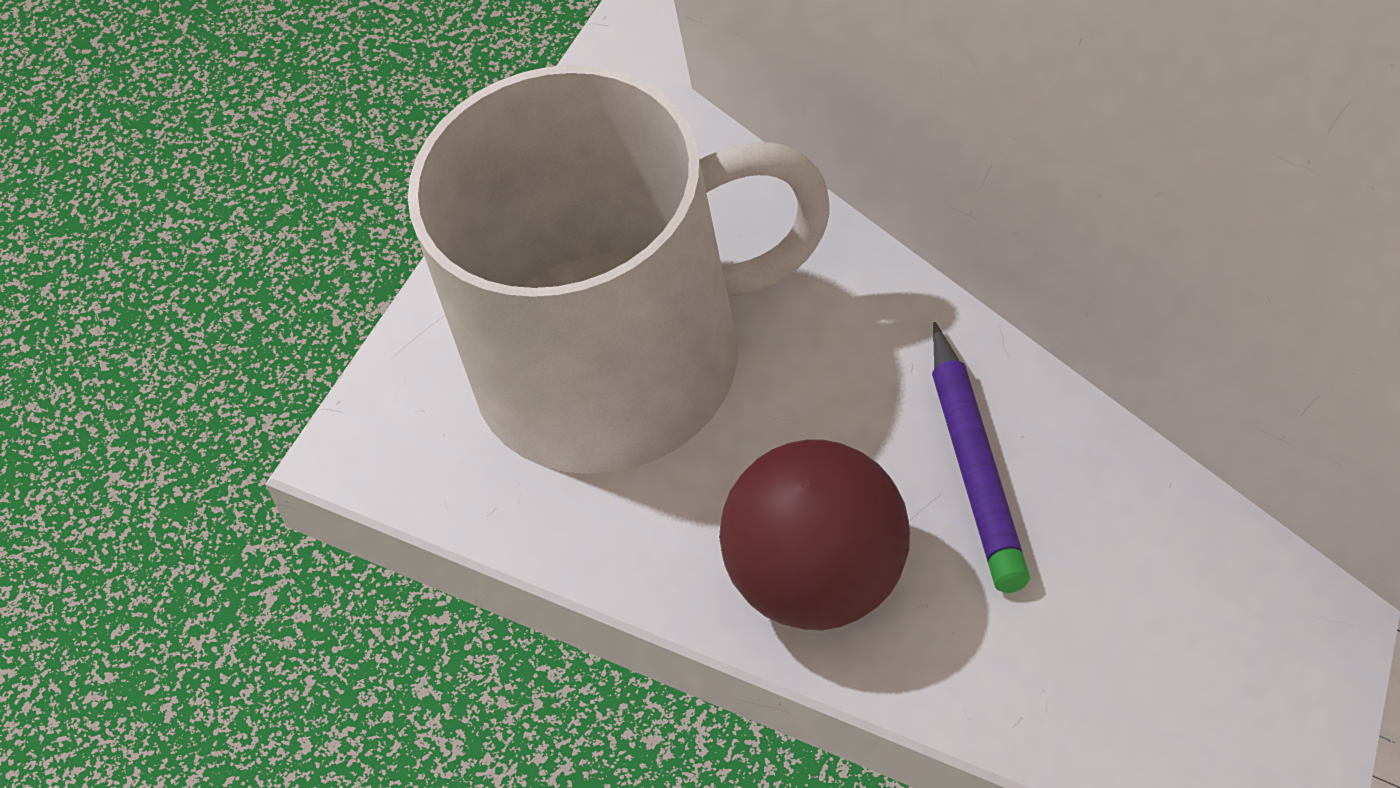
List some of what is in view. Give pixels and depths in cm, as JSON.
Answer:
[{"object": "pen", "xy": [978, 468], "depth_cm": 79.5}]

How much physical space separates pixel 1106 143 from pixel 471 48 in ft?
3.950

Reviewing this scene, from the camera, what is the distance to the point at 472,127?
80.0 centimetres

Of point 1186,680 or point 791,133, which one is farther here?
point 791,133

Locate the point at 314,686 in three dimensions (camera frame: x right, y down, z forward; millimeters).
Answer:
(-233, 177, 1596)

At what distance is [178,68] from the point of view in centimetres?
190.3

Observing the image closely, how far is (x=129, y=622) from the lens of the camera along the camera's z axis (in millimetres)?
1640

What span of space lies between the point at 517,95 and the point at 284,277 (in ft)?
3.297

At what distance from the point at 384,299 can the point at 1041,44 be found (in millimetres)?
1092

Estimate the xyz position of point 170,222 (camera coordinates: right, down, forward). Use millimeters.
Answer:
(-365, -118, 1821)

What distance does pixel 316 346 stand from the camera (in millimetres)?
1743

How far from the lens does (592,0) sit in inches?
74.27

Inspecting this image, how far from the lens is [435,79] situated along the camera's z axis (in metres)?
1.863

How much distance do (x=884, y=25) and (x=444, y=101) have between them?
110.9 centimetres

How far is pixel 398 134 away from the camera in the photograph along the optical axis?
1839 millimetres

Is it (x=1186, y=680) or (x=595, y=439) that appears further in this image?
(x=595, y=439)

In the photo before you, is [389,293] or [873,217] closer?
[873,217]

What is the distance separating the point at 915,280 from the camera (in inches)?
33.50
